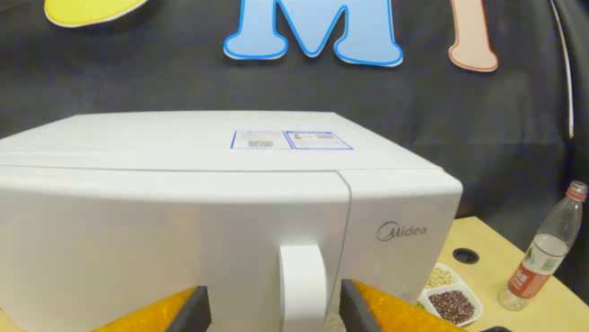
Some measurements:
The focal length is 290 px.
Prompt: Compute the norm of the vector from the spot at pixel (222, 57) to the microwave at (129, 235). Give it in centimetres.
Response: Around 44.2cm.

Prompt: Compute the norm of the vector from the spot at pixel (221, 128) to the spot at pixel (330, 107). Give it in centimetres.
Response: Around 32.1cm.

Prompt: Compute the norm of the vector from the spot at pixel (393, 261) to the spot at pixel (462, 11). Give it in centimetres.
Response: Around 70.3cm.

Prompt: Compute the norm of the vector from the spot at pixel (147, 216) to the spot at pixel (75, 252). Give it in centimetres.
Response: Around 6.5cm.

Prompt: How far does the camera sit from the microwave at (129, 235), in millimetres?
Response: Around 129mm.

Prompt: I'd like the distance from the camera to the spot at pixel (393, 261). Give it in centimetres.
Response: Around 15.9cm.

